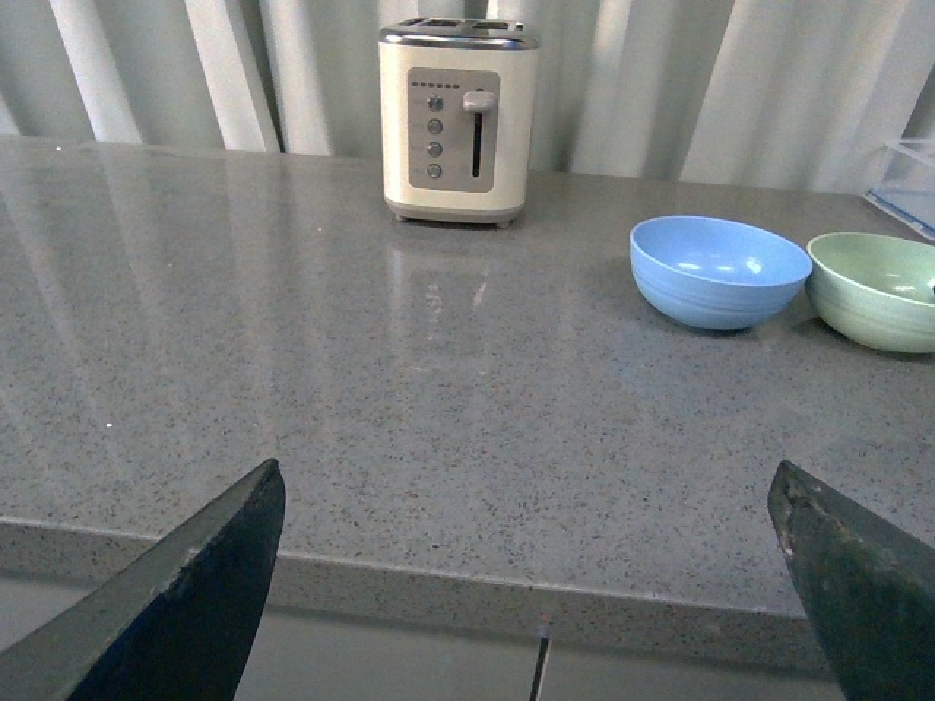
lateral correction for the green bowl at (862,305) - right
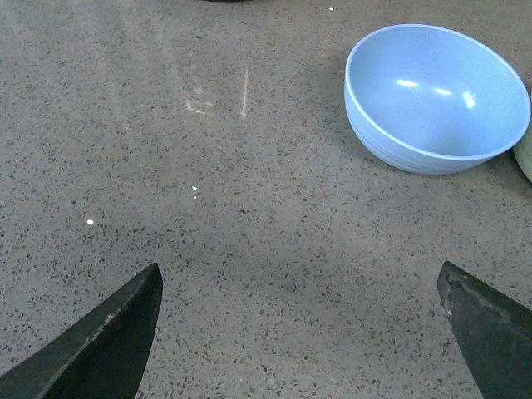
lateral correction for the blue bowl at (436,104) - right
